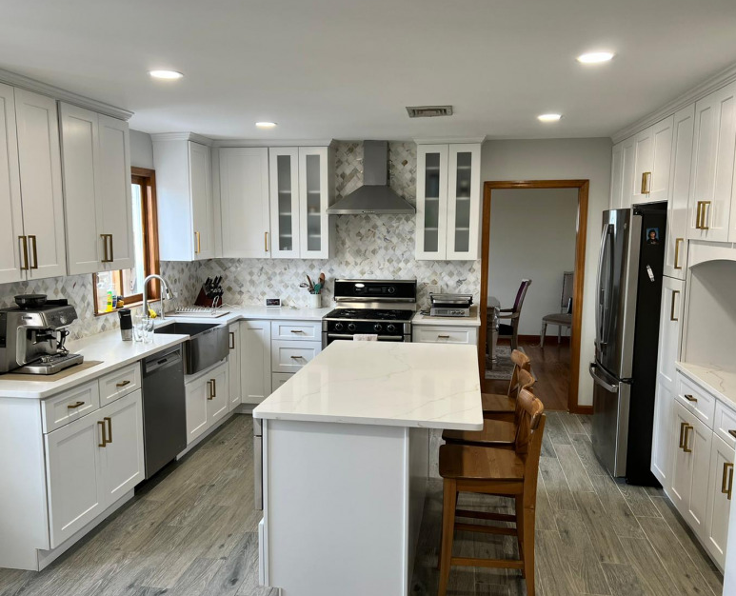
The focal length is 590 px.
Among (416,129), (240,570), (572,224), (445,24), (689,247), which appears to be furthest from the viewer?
(572,224)

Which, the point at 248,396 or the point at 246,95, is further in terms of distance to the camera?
the point at 248,396

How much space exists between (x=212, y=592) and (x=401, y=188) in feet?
12.2

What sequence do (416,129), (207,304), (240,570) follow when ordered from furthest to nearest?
(207,304), (416,129), (240,570)

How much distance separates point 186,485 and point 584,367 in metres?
3.52

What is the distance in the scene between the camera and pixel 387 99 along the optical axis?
11.7ft

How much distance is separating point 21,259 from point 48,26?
1.24 metres

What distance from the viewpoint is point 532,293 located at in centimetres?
855

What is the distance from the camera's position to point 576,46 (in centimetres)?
253

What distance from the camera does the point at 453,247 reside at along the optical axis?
204 inches

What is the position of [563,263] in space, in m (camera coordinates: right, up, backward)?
(2.75, 0.49, -8.40)

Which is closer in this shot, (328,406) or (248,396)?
(328,406)

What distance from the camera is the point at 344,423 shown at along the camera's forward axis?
7.61 feet

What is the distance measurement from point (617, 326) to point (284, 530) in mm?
2507

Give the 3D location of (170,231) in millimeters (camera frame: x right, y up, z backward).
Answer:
(-1661, 557, -4964)

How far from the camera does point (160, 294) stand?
498cm

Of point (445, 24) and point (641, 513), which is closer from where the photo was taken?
point (445, 24)

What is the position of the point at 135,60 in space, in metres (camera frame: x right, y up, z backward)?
(-1.07, 1.09, -2.72)

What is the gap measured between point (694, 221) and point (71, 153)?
351cm

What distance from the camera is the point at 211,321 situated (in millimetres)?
4763

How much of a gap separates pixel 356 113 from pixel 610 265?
1965mm

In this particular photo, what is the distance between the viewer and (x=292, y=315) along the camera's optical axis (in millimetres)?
5084

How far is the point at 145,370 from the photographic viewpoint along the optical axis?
3.55m
